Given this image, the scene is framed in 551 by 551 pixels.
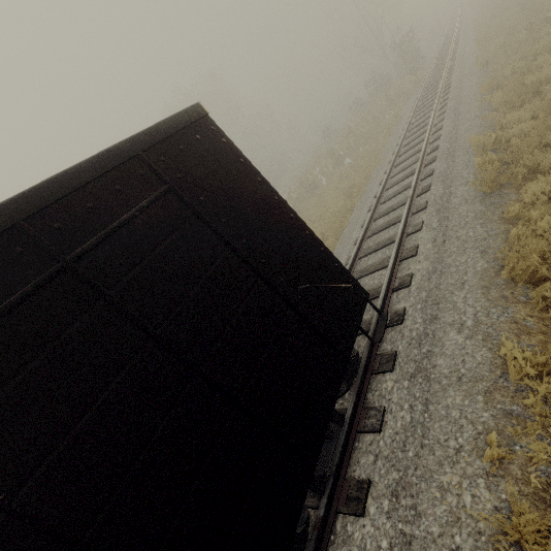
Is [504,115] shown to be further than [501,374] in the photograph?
Yes

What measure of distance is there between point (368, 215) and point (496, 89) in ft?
26.4

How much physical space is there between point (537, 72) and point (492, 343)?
1130cm

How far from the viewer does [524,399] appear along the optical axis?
363 cm

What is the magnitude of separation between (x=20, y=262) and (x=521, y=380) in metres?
5.37

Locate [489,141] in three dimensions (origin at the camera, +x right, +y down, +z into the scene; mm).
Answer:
(5711, -3557, 8455)

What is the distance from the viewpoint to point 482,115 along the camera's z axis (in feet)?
36.8

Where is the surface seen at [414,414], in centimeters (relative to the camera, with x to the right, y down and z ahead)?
(194, 192, 453)

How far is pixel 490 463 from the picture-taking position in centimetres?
351

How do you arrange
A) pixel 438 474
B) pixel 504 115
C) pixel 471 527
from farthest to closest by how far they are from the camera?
pixel 504 115
pixel 438 474
pixel 471 527

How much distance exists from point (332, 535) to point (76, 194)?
4724 millimetres

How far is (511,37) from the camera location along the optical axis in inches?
612

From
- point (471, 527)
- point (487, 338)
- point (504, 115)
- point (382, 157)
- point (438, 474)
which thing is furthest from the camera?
point (382, 157)

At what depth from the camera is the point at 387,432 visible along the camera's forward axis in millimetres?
4524

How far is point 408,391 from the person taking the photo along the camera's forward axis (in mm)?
4822

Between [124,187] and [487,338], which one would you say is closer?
[124,187]

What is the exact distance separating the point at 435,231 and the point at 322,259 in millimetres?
4212

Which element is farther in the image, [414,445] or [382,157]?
[382,157]

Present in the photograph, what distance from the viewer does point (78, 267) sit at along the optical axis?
272cm

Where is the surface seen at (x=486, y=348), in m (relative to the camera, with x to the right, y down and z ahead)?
(3.00, 1.02, 4.54)

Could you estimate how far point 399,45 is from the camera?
28778 millimetres

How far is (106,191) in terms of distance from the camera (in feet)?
10.2

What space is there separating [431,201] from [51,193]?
337 inches
